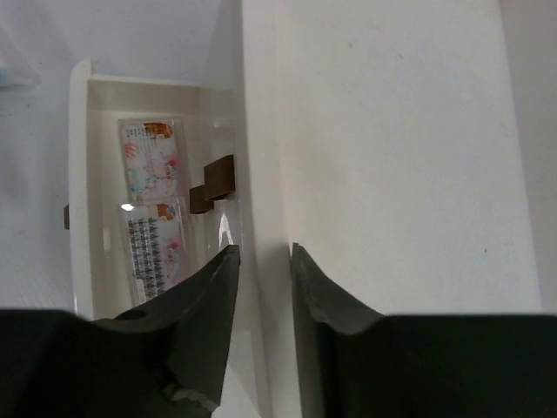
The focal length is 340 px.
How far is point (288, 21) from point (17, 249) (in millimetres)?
321

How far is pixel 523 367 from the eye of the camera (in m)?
0.030

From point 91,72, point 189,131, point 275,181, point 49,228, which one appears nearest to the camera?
point 275,181

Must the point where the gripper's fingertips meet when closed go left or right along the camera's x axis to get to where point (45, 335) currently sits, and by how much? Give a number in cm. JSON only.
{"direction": "left", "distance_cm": 1.6}

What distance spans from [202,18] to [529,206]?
39.4cm

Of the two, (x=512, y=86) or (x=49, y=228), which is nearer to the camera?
(x=512, y=86)

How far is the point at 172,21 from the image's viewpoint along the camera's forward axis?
0.396m

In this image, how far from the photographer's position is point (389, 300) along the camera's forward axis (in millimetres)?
178

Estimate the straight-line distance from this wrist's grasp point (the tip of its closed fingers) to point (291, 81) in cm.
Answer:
9.2

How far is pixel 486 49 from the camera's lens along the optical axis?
21.2cm

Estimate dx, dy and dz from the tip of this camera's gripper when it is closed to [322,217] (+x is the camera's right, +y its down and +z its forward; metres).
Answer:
(0.028, -0.015, 0.023)

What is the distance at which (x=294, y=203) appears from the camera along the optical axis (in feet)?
0.554

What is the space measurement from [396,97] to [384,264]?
9.5 centimetres

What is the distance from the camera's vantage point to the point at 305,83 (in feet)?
0.594

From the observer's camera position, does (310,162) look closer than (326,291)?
No

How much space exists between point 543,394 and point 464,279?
17.8 centimetres

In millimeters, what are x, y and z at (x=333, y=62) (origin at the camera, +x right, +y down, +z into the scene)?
(30, -84, 188)

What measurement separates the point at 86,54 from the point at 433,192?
374 mm

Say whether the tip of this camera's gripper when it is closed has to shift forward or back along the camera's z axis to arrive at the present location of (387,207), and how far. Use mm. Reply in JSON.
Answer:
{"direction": "forward", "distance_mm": 35}

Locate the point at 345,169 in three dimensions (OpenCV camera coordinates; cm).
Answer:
(3.5, -2.4, 18.0)

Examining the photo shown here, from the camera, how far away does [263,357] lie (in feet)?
0.438

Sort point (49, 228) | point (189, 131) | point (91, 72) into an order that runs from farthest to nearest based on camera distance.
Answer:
point (189, 131) → point (49, 228) → point (91, 72)

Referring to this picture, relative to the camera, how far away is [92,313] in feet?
0.893

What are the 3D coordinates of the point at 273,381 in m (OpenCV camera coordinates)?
(-0.002, 0.065, 0.130)

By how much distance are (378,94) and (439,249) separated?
0.093m

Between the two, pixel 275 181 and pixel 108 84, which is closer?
pixel 275 181

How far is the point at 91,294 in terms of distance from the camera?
27.3cm
